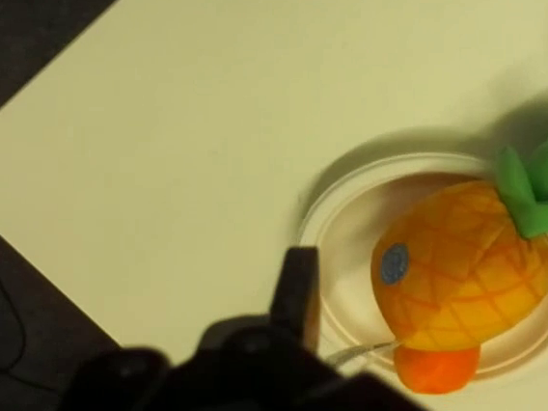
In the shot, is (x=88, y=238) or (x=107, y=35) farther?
(x=88, y=238)

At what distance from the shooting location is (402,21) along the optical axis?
0.356 meters

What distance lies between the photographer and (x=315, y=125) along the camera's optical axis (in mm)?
402

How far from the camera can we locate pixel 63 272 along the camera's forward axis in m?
0.522

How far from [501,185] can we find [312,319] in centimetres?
22.5

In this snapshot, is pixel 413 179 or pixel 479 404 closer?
pixel 413 179

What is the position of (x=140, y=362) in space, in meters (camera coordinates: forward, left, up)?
(0.114, 0.020, -0.024)

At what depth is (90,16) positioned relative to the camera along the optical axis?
4.511 ft

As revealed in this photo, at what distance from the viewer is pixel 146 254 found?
19.32 inches

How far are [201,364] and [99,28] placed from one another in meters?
0.325

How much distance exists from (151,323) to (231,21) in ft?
0.791

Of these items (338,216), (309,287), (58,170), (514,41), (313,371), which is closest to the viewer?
(313,371)

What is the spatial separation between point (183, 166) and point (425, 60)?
16.5 centimetres

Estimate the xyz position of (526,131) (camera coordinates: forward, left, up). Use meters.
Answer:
(0.369, -0.137, 0.040)

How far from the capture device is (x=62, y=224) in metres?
0.497

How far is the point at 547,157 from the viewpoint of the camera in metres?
0.329

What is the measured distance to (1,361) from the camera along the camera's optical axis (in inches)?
77.80
